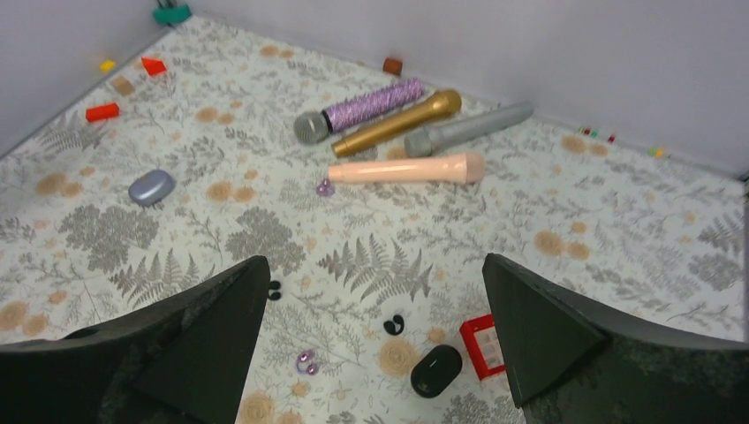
Along the camera axes (x forward, y right, z down), how far is the black earbud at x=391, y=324 from the camera in each direction? Give signed values in cm.
[47.2, 1.7, 13.4]

